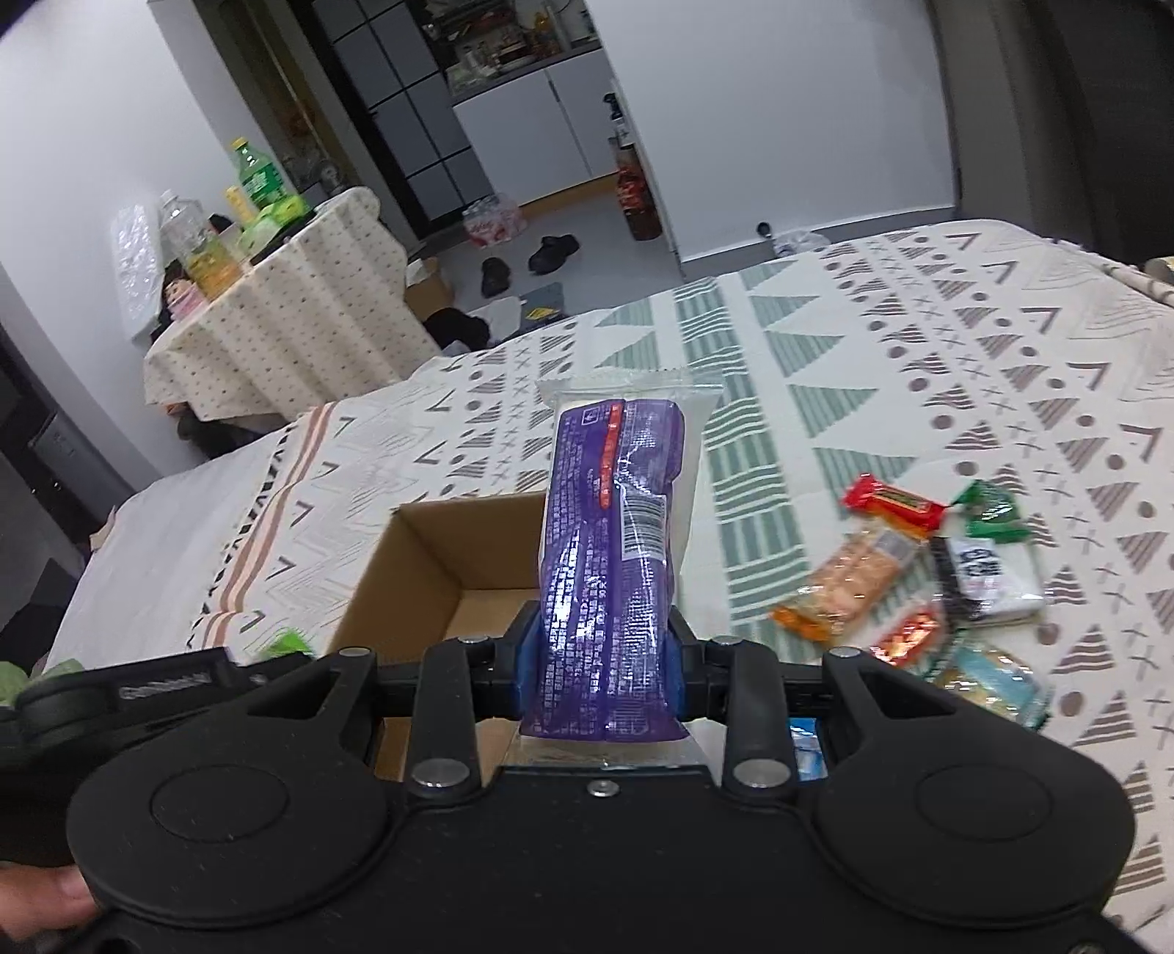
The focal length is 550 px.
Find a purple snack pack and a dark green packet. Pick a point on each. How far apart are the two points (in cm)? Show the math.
Purple snack pack: at (605, 574), depth ≈ 13.1 cm
Dark green packet: at (992, 514), depth ≈ 26.7 cm
Gap in the image plane ≈ 23.3 cm
Depth gap = 26.7 - 13.1 = 13.6 cm
Total distance = √(gap in the image plane² + depth gap²) = √(23.3² + 13.6²) = 27.0 cm
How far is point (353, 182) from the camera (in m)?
2.69
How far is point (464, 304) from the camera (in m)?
2.05
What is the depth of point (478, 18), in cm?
207.9
